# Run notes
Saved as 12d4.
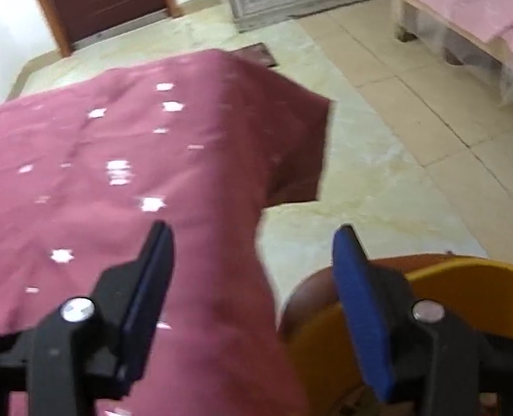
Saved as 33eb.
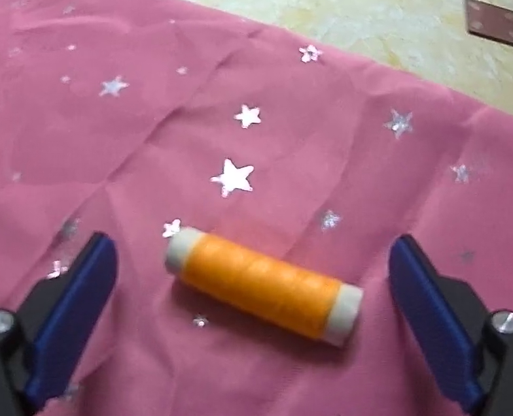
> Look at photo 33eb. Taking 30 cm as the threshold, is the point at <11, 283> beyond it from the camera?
no
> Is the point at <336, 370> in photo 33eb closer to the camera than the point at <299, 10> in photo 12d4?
yes
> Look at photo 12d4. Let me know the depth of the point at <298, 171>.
around 47.2 cm
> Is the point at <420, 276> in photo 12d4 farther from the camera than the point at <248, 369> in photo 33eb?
yes
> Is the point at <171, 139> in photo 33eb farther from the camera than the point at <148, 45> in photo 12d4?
no
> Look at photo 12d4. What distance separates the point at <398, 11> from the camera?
around 155.1 cm
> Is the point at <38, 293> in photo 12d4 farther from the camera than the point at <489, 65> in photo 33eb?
no
